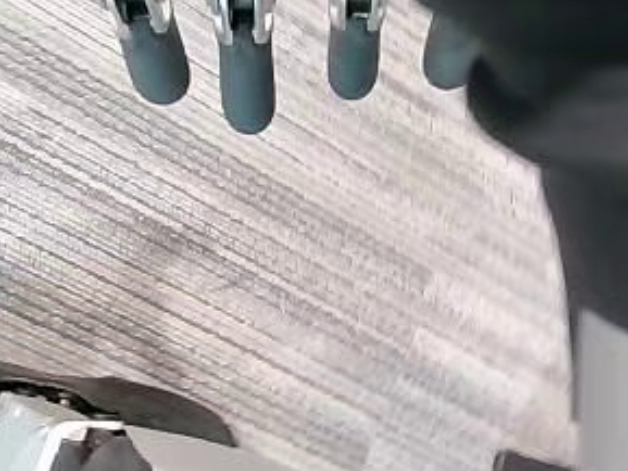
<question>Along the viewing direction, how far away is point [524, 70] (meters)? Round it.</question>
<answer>0.06 m.</answer>
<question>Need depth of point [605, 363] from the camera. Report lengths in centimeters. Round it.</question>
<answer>8 cm.</answer>
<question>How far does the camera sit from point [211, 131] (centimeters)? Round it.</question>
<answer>49 cm.</answer>
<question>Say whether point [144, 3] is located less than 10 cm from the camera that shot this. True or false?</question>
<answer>False.</answer>
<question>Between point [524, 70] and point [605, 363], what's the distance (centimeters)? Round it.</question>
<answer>4 cm.</answer>
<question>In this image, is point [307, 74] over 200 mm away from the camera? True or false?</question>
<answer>True.</answer>
